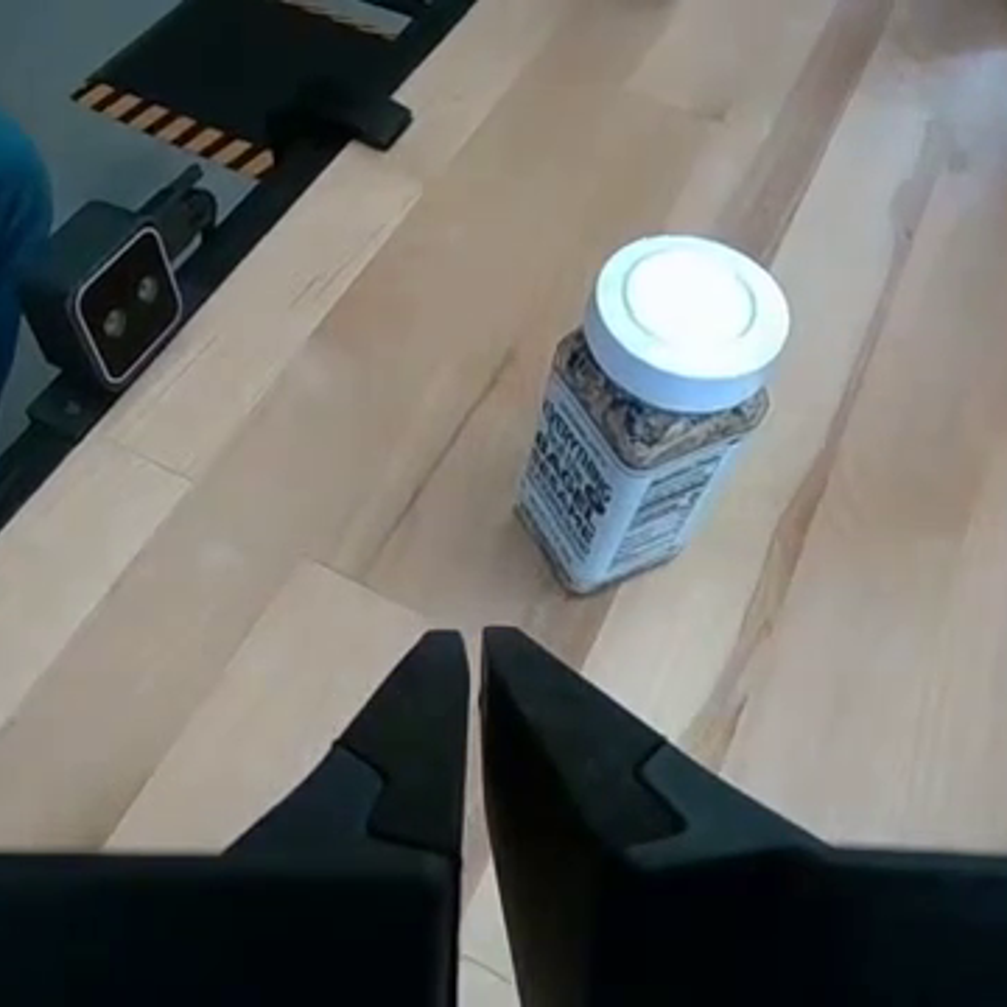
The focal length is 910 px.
Can I get the width of the lid @ (686, 331), in mm? A rough figure will do.

About 43 millimetres across.

the white-lidded jar @ (653, 406) how wide
Answer in mm. A rough figure will do.

The white-lidded jar @ (653, 406): about 50 millimetres.

Tell me how far it is between the white-lidded jar @ (653, 406) and the lid @ (686, 331). Answer in mm. A rough figure will do.

Roughly 18 millimetres.

